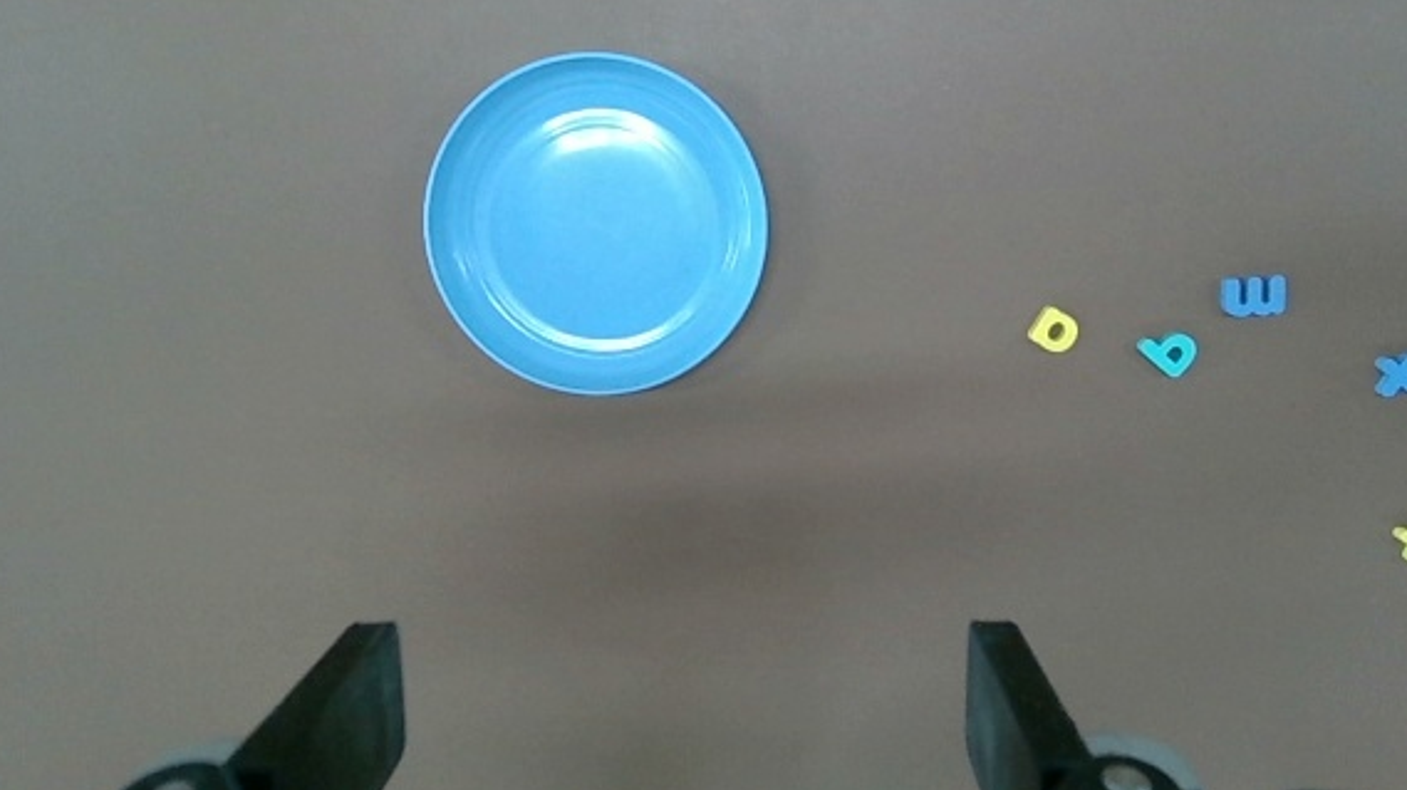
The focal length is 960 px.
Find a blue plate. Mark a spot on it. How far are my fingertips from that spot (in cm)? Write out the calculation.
Where the fingertips would meet: pixel (688, 643), depth ~ 16.4 cm
Blue plate: pixel (595, 224), depth ~ 57.1 cm
Ahead = object depth - fingertip depth = 57.1 - 16.4 = 40.7 cm
Right of the fingertips ~ -8.0 cm
Down from the fingertips ~ -9.6 cm
Straight-line distance = sqrt(ahead**2 + right**2 + down**2) = sqrt(40.7**2 + (-8.0)**2 + (-9.6)**2) = 42.6 cm
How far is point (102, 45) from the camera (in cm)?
56.2
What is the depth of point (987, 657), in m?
0.137
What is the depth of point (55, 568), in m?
0.602
